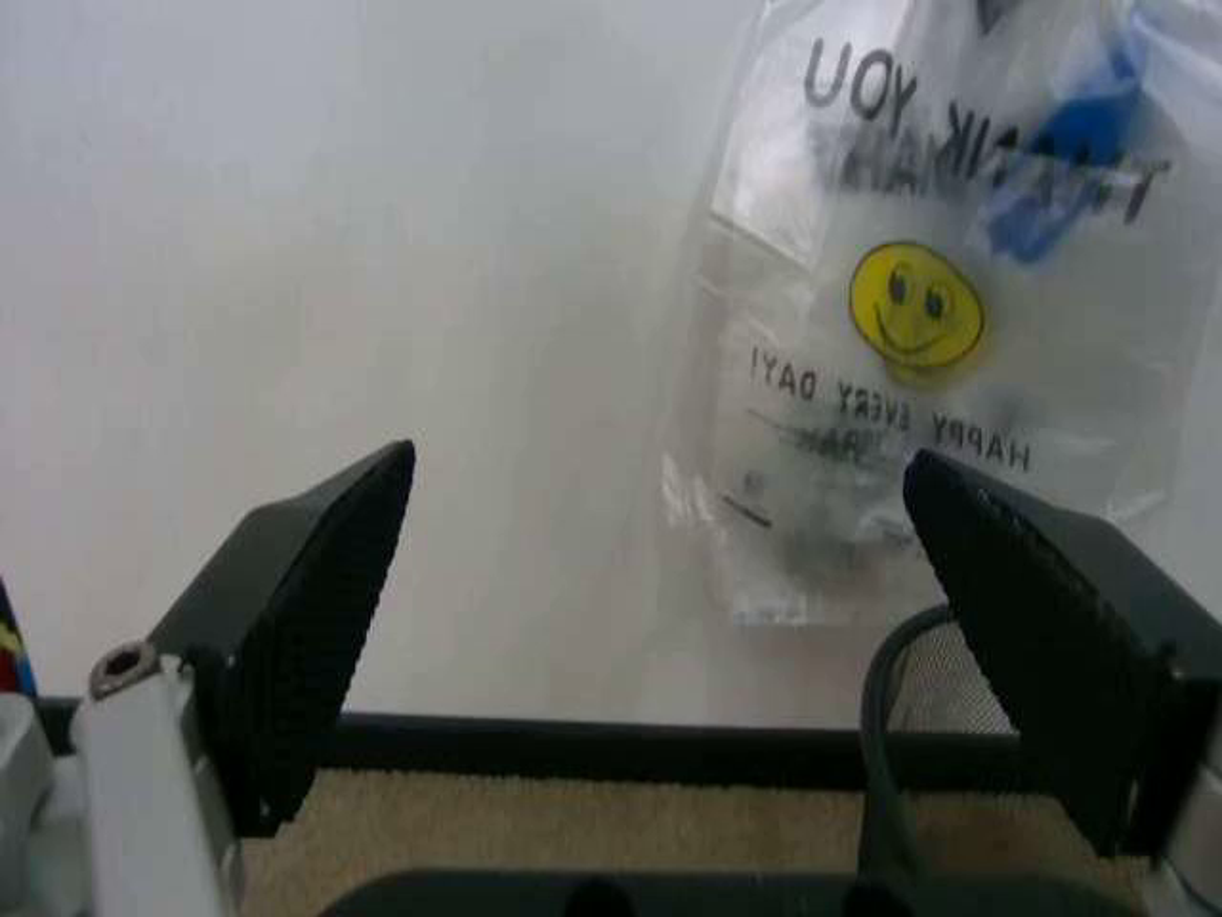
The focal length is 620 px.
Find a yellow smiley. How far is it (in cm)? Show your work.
Location: (919, 310)
Edges: (864, 257), (963, 356)
Apparent size = √((963 − 864)² + (356 − 257)²) = 140 px
Real size ≈ 9.8 cm
Depth = focal length × real size ÷ apparent size = 620 × 9.8 ÷ 140 = 43.4 cm
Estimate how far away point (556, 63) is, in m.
0.418
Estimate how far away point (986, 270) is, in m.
0.430
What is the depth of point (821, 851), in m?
0.570
